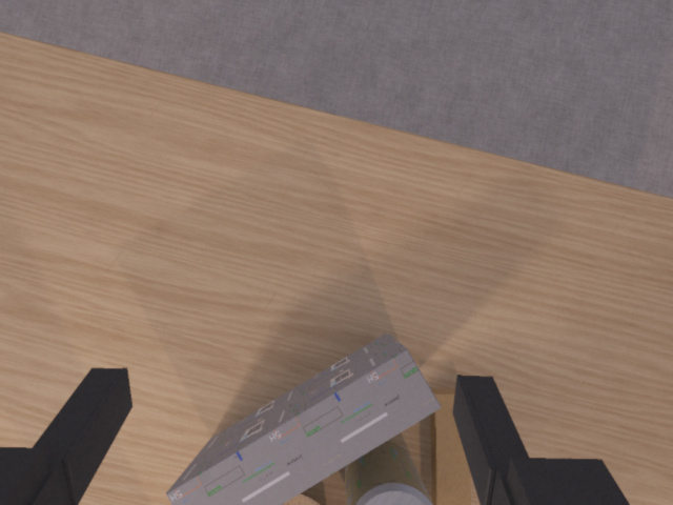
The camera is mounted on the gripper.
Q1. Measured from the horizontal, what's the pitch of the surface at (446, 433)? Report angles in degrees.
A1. 0

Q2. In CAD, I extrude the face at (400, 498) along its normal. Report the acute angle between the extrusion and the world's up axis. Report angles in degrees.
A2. 0

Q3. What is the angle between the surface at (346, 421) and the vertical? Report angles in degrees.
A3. 90

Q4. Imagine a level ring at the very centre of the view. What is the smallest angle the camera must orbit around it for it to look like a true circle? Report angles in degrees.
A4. 4

